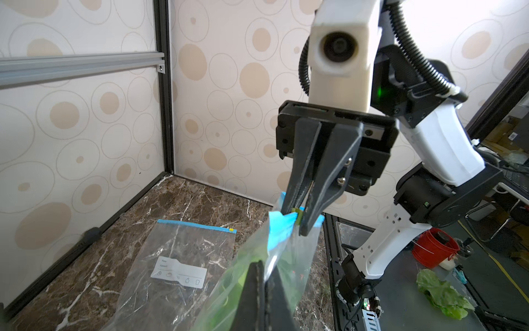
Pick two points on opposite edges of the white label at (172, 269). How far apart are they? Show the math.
True size ≈ 13.7 cm
Endpoints: (155, 265), (204, 279)
Size in pixels = √((204 − 155)² + (279 − 265)²) = 51 px
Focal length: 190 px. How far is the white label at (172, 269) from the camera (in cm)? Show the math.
Depth = focal length × true size ÷ size in pixels = 190 × 13.7 ÷ 51 = 51.0 cm
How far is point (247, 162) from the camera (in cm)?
79.1
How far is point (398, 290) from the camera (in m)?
0.61
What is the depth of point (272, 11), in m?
0.53
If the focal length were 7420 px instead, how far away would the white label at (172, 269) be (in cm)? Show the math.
Depth = focal length × true size ÷ size in pixels = 7420 × 13.7 ÷ 51 = 1993.2 cm
